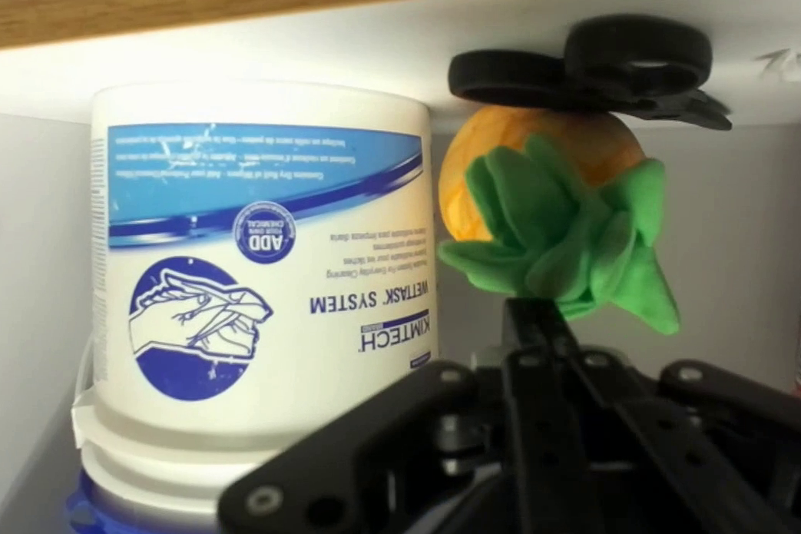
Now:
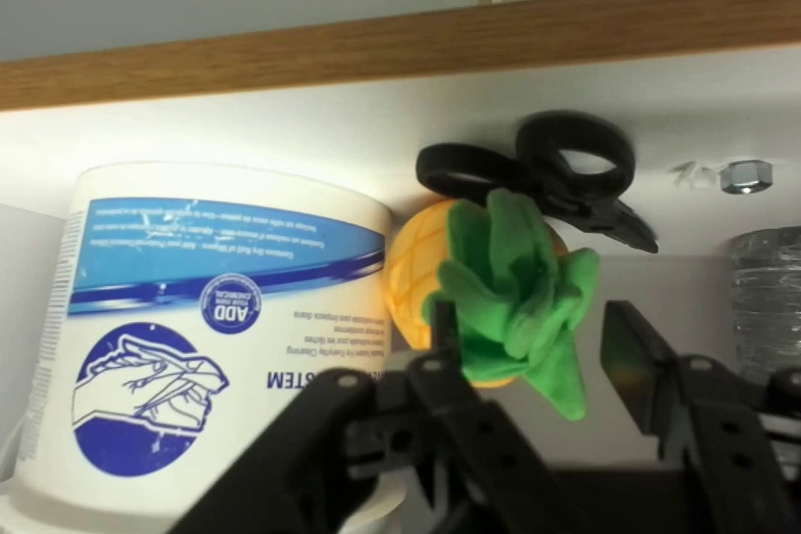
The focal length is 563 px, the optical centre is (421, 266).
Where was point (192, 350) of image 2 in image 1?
[232, 282]
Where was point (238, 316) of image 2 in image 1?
[273, 245]
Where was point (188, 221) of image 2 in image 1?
[209, 148]
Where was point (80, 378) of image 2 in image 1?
[132, 311]
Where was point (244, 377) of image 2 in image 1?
[287, 305]
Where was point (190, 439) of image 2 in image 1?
[243, 366]
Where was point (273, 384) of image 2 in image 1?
[317, 309]
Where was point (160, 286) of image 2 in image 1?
[191, 219]
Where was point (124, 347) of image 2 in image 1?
[167, 281]
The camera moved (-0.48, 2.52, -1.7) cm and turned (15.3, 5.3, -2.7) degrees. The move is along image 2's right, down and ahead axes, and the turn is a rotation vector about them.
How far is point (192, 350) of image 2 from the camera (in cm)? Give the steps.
In image 1: (232, 282)
Lens distortion: small
Corrected for the turn = (232, 282) rotated by (-15.3, -5.3, 2.7) degrees = (158, 430)
Parallax in y = 430 − 350 = 80 px
Pixels from centre = 430 − 266 = 164 px
Depth = (focal length × move down − pixels from centre × move ahead) / parallax = (563 × 2.52 − 164 × (-1.7)) / 80 = (1418.76 − (-278.8)) / 80 = 1697.56 / 80 = 21.2 cm
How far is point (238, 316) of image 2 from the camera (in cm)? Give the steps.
In image 1: (273, 245)
Lens distortion: small
Corrected for the turn = (273, 245) rotated by (-15.3, -5.3, 2.7) degrees = (209, 391)
Parallax in y = 391 − 316 = 75 px
Pixels from centre = 391 − 266 = 125 px
Depth = (focal length × move down − pixels from centre × move ahead) / parallax = (563 × 2.52 − 125 × (-1.7)) / 75 = (1418.76 − (-212.5)) / 75 = 1631.26 / 75 = 21.8 cm
